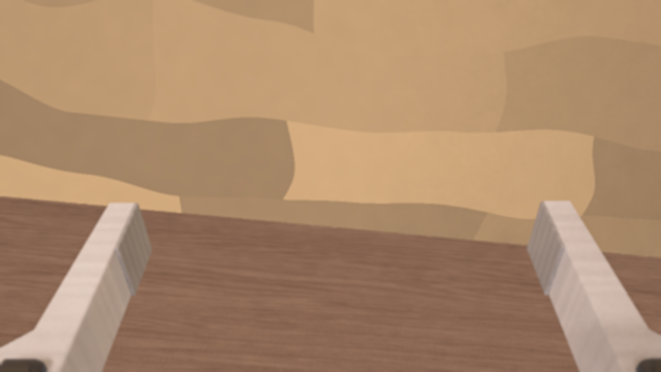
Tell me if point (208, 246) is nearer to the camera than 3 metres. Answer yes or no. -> Yes
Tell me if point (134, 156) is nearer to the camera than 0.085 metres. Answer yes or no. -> No
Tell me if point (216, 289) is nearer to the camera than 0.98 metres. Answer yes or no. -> No
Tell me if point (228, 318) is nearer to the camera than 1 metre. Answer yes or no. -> No
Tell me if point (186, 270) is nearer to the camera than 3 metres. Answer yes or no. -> Yes
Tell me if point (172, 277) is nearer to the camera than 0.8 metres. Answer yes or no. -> No
